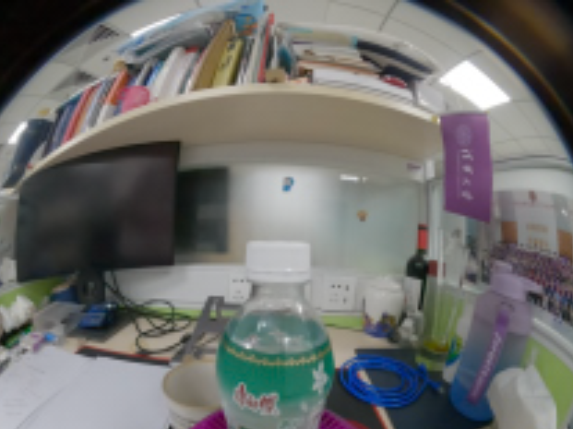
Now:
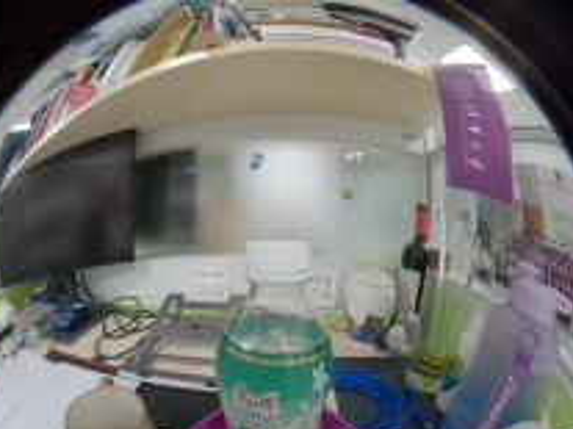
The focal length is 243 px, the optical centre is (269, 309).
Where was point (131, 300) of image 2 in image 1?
[163, 303]
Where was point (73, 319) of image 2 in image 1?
[105, 318]
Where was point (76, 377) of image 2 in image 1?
[123, 369]
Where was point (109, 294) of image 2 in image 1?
[140, 297]
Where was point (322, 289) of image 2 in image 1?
[342, 294]
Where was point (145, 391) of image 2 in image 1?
hidden
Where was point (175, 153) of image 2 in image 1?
[215, 169]
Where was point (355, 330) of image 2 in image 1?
[372, 327]
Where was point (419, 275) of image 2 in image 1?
[421, 281]
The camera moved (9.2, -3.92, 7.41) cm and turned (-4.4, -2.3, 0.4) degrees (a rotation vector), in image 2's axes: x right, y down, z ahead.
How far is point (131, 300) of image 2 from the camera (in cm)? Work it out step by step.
In image 1: (163, 303)
Lens distortion: too large to triangulate
Depth by eye ≈ 55.4 cm
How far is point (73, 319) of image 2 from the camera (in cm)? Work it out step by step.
In image 1: (105, 318)
Lens distortion: too large to triangulate
Depth by eye ≈ 44.2 cm
